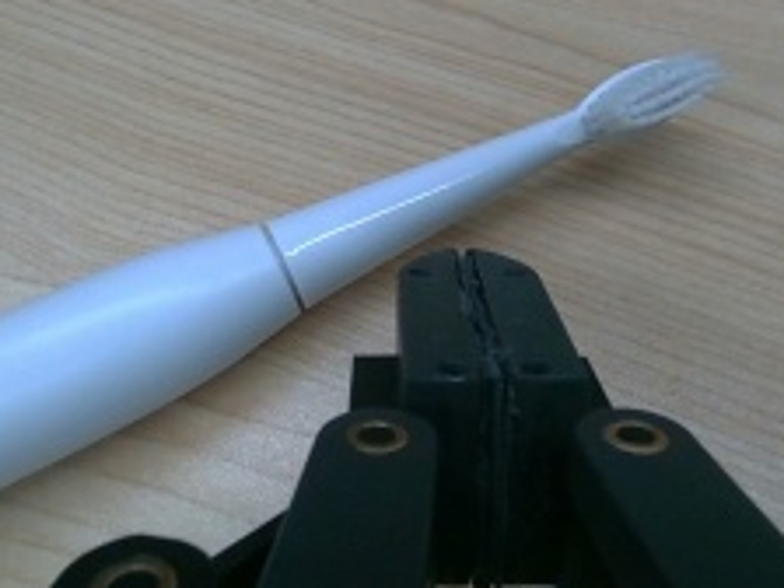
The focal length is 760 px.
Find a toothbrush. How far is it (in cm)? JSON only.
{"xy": [92, 334], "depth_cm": 11.7}
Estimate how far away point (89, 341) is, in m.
0.12
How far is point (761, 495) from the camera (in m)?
0.12
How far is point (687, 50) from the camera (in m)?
0.16
